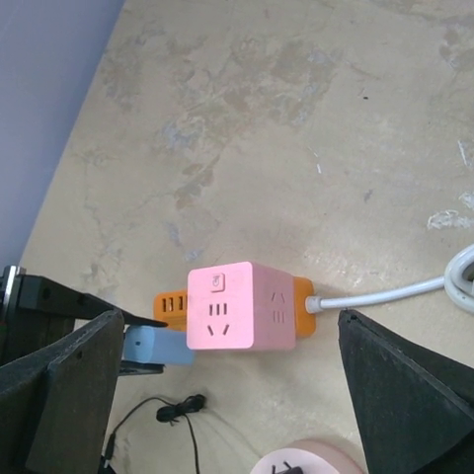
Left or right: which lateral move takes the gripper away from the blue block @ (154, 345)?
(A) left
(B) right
B
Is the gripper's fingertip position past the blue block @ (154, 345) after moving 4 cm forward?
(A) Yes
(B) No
B
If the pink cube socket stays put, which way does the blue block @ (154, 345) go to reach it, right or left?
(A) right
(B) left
A
